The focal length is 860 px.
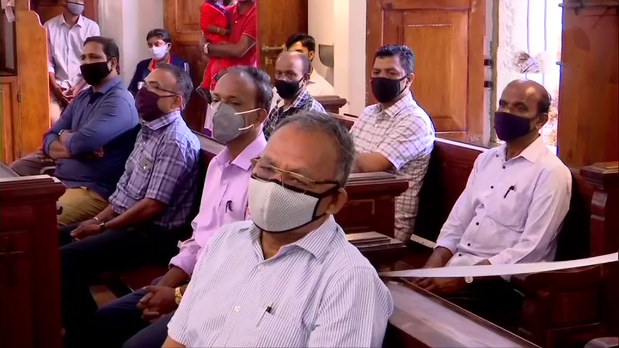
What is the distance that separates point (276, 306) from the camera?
1624 millimetres

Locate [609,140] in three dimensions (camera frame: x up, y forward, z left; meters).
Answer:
(0.13, 3.37, -1.18)

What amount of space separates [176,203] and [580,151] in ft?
5.36

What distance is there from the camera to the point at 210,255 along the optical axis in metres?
1.84

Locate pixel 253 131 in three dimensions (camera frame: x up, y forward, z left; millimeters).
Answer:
(134, 2695, 175)

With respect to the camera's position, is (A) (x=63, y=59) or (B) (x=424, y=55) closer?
(B) (x=424, y=55)

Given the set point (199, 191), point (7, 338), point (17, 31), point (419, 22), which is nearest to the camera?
point (7, 338)

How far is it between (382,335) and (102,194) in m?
2.40

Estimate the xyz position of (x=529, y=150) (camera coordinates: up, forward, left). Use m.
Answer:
(0.08, 2.74, -0.70)

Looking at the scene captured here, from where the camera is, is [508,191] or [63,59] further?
[63,59]

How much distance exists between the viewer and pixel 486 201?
2816mm

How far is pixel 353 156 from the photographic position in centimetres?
177

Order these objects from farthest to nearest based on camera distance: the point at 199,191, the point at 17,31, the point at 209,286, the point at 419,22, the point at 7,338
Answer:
the point at 17,31, the point at 419,22, the point at 199,191, the point at 7,338, the point at 209,286

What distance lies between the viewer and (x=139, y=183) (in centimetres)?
333

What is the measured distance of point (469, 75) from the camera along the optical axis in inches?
204

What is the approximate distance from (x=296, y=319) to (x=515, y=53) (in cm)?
433

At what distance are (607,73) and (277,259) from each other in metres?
2.13

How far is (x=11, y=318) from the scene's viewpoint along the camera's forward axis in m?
2.65

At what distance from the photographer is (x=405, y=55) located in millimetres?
3623

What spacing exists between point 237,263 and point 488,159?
4.60 ft

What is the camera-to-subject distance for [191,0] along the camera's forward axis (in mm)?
7516

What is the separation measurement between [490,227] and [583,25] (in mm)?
1130

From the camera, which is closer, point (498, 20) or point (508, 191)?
point (508, 191)
